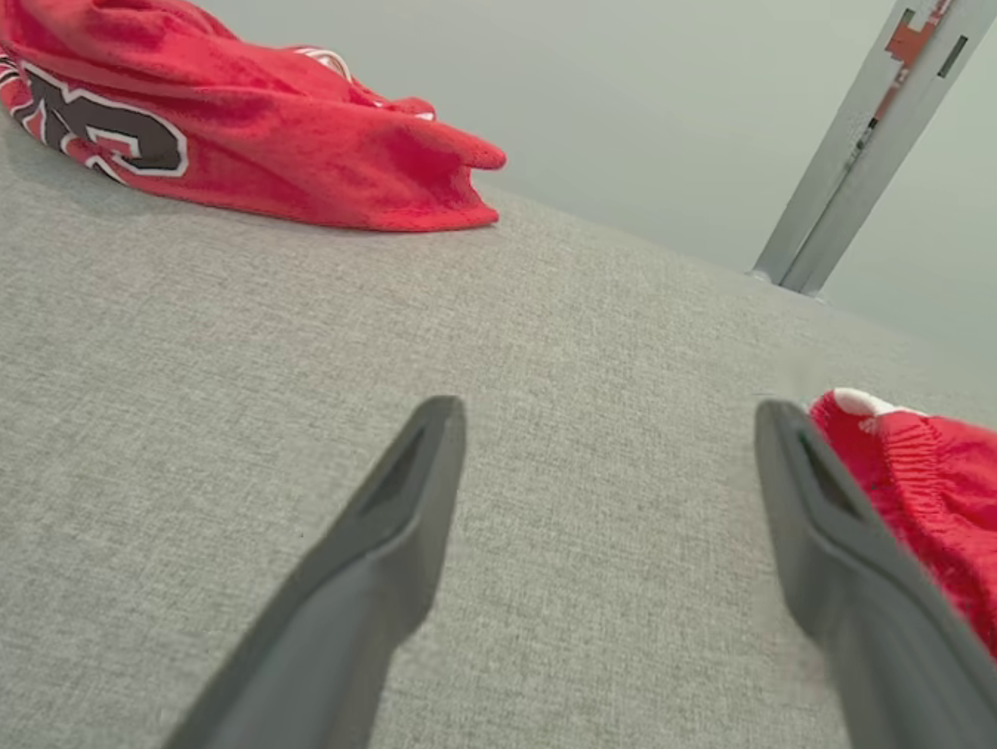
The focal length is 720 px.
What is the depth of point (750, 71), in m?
0.62
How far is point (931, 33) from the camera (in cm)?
59.3
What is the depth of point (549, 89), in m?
0.64
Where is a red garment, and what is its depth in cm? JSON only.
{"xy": [228, 123], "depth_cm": 26.3}
